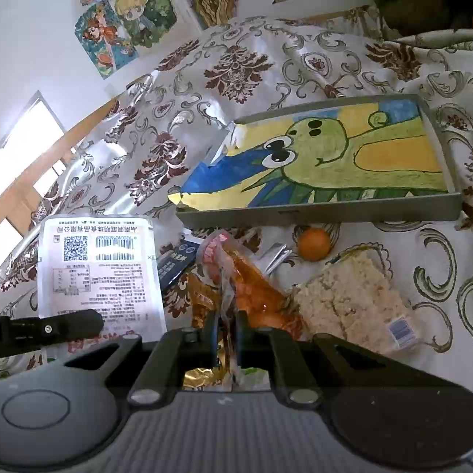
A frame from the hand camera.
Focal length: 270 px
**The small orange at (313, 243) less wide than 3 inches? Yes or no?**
yes

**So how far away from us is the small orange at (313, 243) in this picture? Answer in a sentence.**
The distance from the camera to the small orange at (313, 243) is 10.2 inches.

